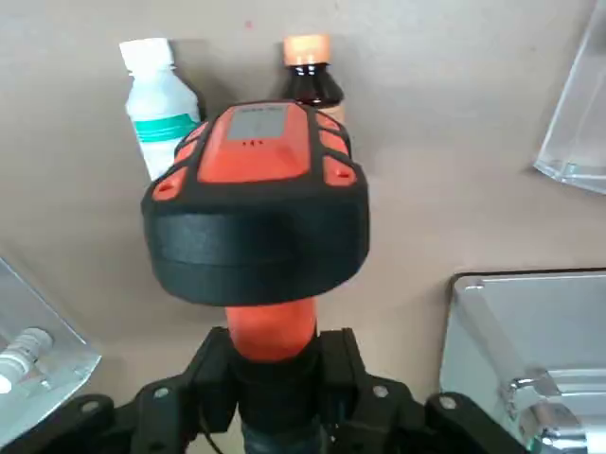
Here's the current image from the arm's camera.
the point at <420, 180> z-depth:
29.1 centimeters
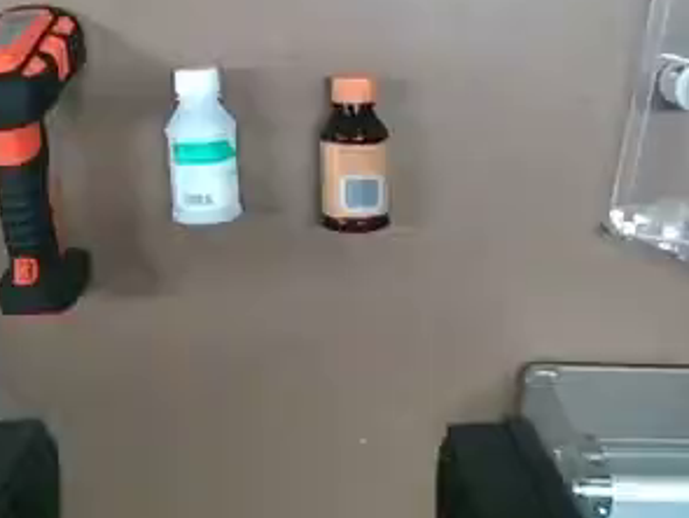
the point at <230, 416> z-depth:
67.3 centimeters
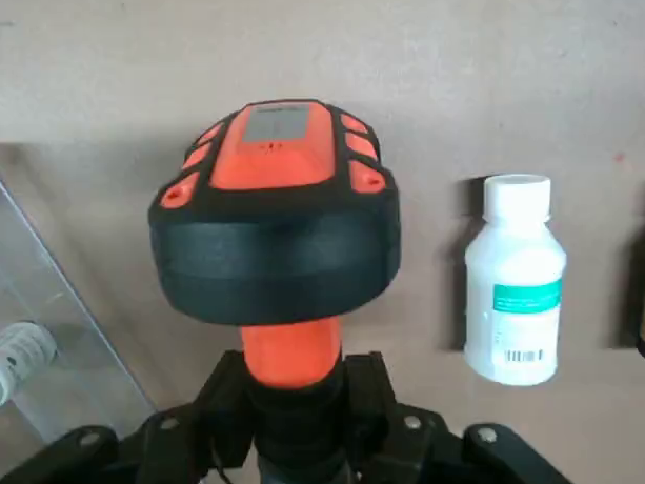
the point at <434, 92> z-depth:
19.6 centimeters
